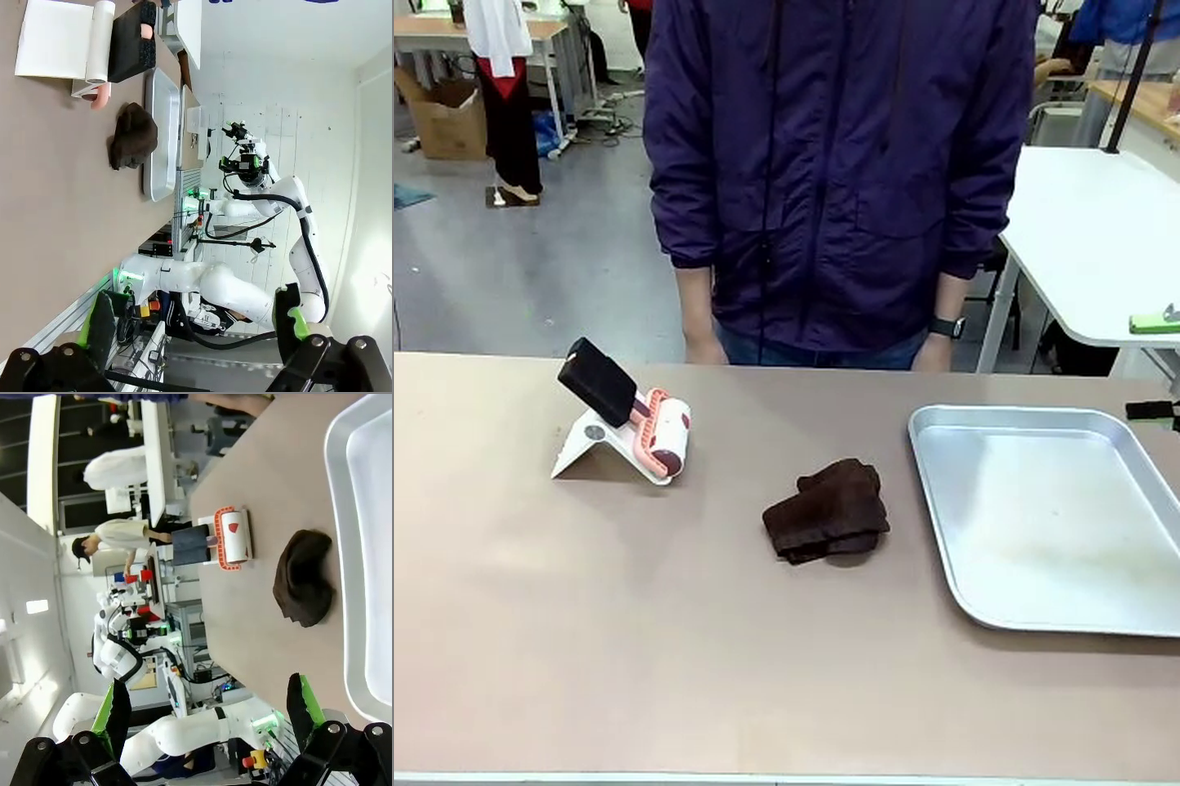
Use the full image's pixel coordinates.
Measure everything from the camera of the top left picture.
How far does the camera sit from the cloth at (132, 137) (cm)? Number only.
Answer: 56.9
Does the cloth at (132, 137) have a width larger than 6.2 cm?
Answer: Yes
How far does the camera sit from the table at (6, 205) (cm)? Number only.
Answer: 30.4
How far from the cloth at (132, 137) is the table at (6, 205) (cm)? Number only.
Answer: 31.6
